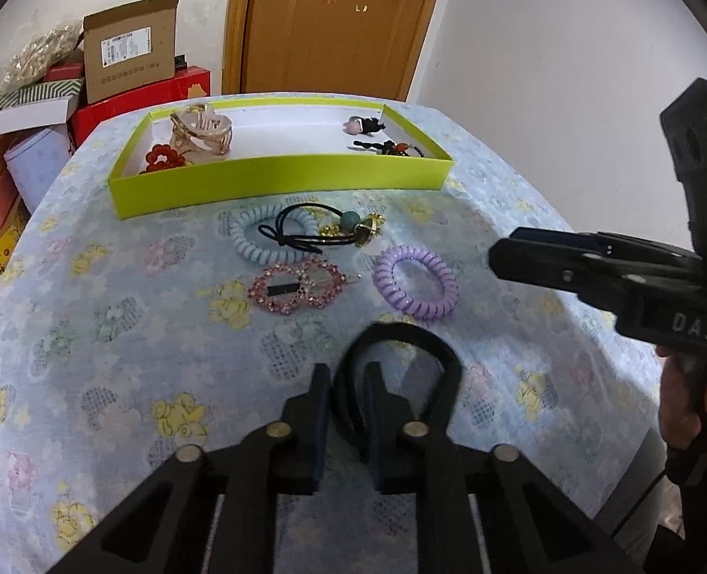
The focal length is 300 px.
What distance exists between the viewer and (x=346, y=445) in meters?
0.111

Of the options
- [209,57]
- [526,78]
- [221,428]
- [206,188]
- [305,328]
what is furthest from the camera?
[526,78]

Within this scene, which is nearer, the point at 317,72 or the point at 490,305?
the point at 490,305

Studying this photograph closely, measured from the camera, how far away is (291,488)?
6.3cm

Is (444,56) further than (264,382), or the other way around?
(444,56)

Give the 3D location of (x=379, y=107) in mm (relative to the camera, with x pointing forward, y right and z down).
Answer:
(319, 33, -221)

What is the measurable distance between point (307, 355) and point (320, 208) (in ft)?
0.373

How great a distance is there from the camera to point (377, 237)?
0.198 meters

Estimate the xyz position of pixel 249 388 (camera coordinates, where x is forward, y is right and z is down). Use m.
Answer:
(0.118, -0.045, 0.044)

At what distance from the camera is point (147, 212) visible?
0.561ft

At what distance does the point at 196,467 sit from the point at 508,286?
212 mm

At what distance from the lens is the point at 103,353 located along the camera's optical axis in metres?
0.107

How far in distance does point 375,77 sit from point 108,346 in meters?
1.380

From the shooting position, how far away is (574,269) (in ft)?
0.301

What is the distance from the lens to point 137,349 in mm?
114

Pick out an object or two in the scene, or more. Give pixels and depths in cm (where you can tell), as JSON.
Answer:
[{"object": "pink rhinestone clip", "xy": [296, 290], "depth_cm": 15.2}, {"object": "black hair band", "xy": [400, 335]}, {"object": "pale blue coil tie", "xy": [272, 234]}, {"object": "lime-green tray", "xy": [277, 175], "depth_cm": 19.5}]

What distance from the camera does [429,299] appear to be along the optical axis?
17.2cm

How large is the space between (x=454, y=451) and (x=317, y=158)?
192 millimetres
